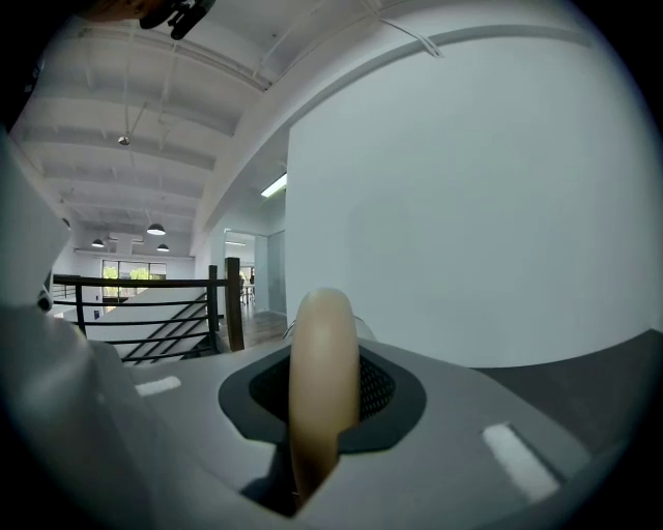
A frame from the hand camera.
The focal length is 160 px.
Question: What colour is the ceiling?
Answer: The ceiling is white.

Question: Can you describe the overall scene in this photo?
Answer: A wide-angle view shows a bright indoor space with a high beamed ceiling, a large plain wall on the right, and a railing on the left with hanging lamps and a window beyond it. In the foreground, a rounded, finger-like piece rises in front of a dark angular panel set on a smooth surface. The edges of the picture fade to black, as with a fisheye lens.

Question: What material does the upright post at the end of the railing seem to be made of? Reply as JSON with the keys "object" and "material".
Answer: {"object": "railing post", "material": "wood"}

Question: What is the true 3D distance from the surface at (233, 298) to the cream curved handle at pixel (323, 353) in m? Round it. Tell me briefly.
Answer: I get 1.9 m.

